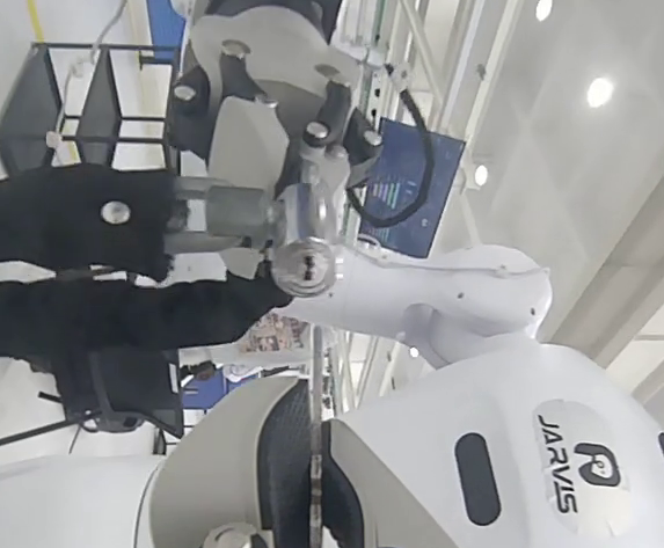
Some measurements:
**Question:** Between the key at 316,494 and the round keyhole at 307,265, which is further from where the shot was taken?
**Answer:** The round keyhole

**Question:** Between the point at 103,133 and the point at 163,415, which is further from where the shot was taken?
**Answer:** The point at 103,133

**Question:** Between the point at 81,27 and the point at 606,63, which is further from where the shot was taken?
**Answer:** The point at 606,63

**Question:** Between the point at 490,185 and the point at 564,99, which is further from where the shot was taken?
**Answer:** The point at 490,185

